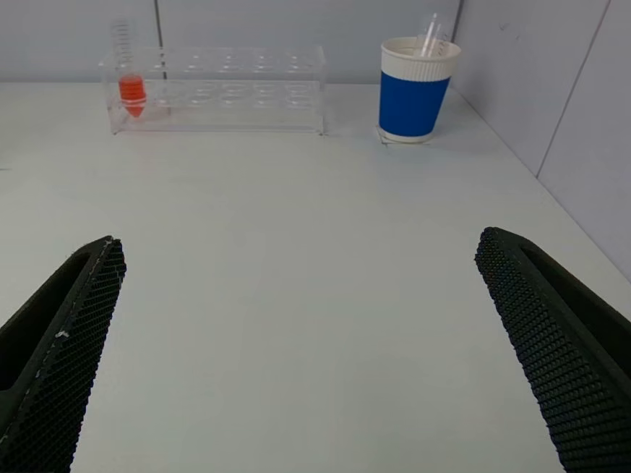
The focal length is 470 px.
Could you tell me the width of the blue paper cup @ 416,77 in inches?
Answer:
Approximately 2.5 inches
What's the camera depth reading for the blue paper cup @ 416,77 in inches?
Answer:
Approximately 17.8 inches
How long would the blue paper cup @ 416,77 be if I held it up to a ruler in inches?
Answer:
Approximately 4.4 inches
